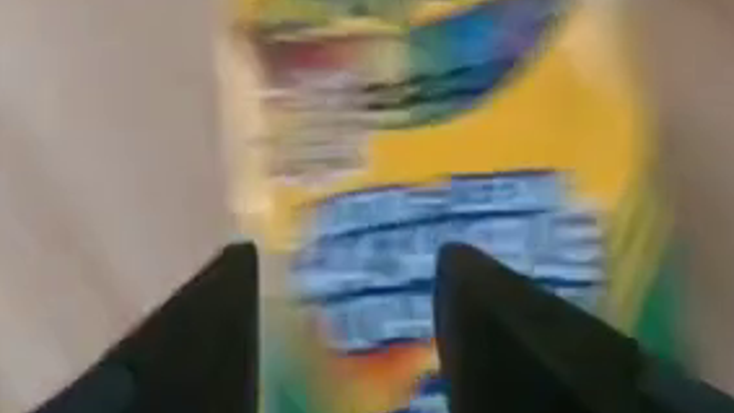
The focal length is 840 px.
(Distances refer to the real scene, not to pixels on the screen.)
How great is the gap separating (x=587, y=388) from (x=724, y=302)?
0.312 ft

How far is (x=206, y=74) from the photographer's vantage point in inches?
7.85

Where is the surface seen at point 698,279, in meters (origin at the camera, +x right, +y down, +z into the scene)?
(0.059, 0.013, 0.159)

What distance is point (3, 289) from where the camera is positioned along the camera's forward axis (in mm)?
222

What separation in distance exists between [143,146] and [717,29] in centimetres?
13.0

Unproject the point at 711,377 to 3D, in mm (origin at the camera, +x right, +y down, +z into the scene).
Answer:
(60, 30, 158)

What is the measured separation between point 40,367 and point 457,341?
15.2 centimetres

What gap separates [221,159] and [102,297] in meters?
0.048

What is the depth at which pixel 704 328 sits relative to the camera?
0.519 feet

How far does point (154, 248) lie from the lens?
204 millimetres

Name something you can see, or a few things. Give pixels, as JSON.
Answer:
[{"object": "yellow-green box", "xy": [455, 167]}]

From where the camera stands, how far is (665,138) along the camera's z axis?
0.161 m

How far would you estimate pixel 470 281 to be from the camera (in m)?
0.098

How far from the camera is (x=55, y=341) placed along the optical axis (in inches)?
8.44

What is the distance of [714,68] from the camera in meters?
0.158
